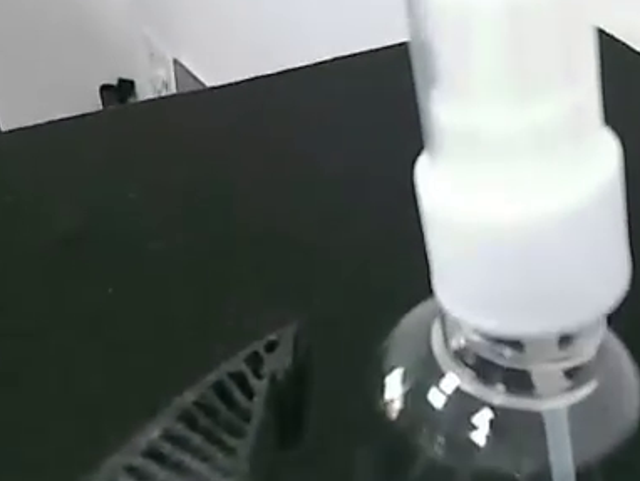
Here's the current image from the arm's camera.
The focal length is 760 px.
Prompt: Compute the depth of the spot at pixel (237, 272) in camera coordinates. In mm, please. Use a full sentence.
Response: The range from the camera to the spot at pixel (237, 272) is 276 mm.

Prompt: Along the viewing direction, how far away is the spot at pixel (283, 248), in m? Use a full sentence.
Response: The camera is separated from the spot at pixel (283, 248) by 0.286 m.

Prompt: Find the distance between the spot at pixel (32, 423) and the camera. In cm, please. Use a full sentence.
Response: From where the picture was taken, the spot at pixel (32, 423) is about 22.8 cm away.

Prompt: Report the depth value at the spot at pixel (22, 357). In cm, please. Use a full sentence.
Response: The spot at pixel (22, 357) has a depth from the camera of 25.0 cm.

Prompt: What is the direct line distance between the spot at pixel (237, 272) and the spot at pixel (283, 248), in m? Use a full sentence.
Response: The actual distance between the spot at pixel (237, 272) and the spot at pixel (283, 248) is close to 0.021 m.

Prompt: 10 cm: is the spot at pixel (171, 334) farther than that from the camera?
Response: Yes

